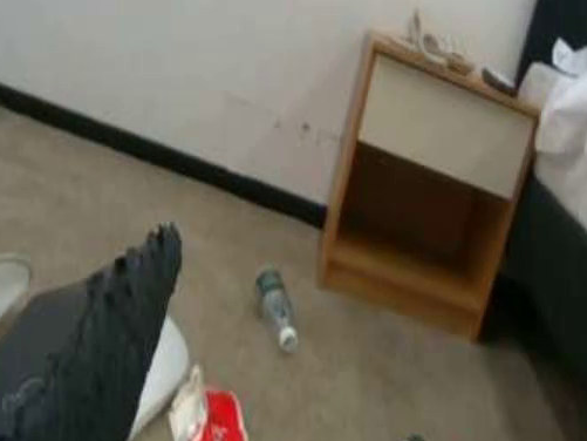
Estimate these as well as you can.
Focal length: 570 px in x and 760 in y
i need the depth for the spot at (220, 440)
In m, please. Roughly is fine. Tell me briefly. Roughly 0.8 m.
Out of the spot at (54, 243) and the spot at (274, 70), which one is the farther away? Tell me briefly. The farther one is the spot at (274, 70).
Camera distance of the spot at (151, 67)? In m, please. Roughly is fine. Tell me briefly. Looks like 1.6 m.
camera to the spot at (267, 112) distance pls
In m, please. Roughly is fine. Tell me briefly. About 1.6 m.
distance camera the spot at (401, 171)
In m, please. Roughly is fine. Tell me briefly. Roughly 1.4 m.
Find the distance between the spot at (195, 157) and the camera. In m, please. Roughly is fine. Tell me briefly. 1.6 m, roughly.
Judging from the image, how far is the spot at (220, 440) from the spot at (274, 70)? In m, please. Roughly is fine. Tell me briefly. Somewhere around 0.9 m.
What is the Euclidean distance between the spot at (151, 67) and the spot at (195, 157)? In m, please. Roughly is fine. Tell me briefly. Approximately 0.2 m.
